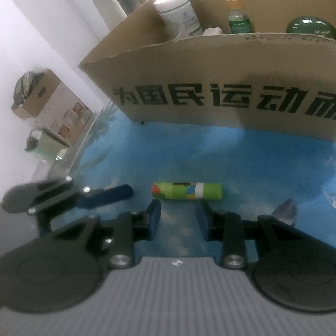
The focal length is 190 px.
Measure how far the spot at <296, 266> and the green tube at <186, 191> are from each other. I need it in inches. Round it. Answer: 5 in.
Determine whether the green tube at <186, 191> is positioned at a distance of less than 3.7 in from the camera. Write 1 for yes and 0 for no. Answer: 0
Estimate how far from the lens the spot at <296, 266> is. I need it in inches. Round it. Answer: 2 in.
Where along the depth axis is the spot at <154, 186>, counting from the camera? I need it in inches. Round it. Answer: 7 in.
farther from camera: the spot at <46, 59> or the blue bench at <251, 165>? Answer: The spot at <46, 59>.
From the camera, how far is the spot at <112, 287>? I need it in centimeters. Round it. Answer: 5 cm.
